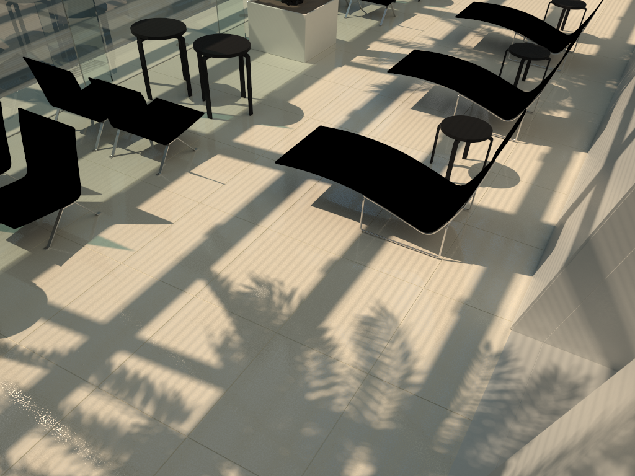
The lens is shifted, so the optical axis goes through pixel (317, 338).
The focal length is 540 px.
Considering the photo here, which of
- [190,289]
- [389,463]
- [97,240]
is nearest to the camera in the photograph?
[389,463]

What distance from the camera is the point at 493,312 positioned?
461cm

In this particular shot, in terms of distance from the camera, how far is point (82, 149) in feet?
20.2

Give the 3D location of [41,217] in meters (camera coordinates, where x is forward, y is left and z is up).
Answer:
(4.76, 2.43, 1.06)

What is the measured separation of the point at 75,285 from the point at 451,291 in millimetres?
3261

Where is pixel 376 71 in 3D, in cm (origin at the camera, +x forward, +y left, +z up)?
(800, -88, 395)

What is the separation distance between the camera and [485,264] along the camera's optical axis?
504cm

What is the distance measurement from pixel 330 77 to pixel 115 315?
524 cm

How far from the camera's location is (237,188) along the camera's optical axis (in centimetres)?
575

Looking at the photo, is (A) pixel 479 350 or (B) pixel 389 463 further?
(A) pixel 479 350

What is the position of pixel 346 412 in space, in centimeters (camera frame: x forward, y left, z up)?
(386, -21, -53)

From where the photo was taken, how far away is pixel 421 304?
4.64m

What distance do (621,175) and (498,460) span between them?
86.8 inches

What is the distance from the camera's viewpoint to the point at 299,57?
8.09m

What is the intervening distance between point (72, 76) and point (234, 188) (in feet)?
6.49

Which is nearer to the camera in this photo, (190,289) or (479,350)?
(479,350)

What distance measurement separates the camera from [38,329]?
14.0ft

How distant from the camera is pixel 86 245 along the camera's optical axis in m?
5.01

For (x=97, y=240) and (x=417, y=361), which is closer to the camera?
(x=417, y=361)

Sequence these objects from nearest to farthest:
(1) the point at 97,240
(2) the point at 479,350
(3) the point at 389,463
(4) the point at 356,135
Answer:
(3) the point at 389,463
(2) the point at 479,350
(1) the point at 97,240
(4) the point at 356,135

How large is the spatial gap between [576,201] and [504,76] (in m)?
3.93

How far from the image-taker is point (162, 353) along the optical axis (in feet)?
13.7

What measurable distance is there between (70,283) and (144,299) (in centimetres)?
69
